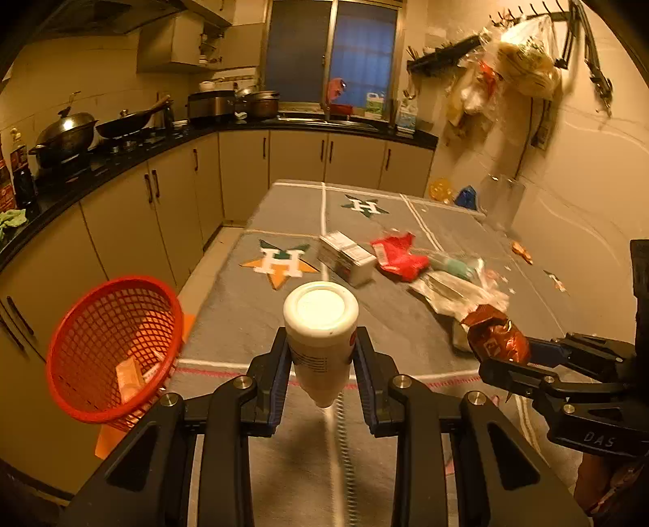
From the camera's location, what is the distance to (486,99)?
0.715m

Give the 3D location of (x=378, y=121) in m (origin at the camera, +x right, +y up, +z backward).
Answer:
(0.456, 1.212, -1.741)

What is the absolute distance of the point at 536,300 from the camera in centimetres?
32.9

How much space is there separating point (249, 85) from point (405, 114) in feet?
4.164

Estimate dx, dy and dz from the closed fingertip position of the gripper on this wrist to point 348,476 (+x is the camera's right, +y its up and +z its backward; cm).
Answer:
(1.9, -11.7, -0.5)

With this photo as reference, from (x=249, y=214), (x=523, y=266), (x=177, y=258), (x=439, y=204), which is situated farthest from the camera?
(x=249, y=214)

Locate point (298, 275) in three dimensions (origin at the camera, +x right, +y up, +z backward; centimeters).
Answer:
(-3.0, -0.8, -31.6)

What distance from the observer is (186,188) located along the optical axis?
1.130 metres

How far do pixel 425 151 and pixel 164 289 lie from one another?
1638mm

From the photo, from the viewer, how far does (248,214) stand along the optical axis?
5.663 feet

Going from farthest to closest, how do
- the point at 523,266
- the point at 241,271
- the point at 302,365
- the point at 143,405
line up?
the point at 523,266 → the point at 241,271 → the point at 143,405 → the point at 302,365

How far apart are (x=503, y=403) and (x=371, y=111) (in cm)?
211.8

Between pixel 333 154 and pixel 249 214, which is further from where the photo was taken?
pixel 249 214

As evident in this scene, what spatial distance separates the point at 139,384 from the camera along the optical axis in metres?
0.249

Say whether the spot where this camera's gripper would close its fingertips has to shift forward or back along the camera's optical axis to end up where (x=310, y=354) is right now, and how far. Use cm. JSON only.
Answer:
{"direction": "back", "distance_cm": 3.7}

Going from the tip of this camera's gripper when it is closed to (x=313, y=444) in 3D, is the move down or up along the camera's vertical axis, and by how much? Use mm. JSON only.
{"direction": "down", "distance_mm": 99}

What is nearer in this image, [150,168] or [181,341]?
[181,341]

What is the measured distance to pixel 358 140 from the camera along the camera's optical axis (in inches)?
54.63

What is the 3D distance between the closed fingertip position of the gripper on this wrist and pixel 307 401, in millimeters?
95

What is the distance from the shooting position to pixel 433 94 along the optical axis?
1.282 m

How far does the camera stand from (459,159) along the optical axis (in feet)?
3.567

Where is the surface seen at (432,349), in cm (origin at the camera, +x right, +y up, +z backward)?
(12.0, -8.7, -24.3)

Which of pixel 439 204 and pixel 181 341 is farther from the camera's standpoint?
pixel 439 204

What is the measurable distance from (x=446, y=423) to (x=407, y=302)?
0.813 feet

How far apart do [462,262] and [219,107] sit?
5.326 feet

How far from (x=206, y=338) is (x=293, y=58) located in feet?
7.226

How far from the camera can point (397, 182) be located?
153.9 cm
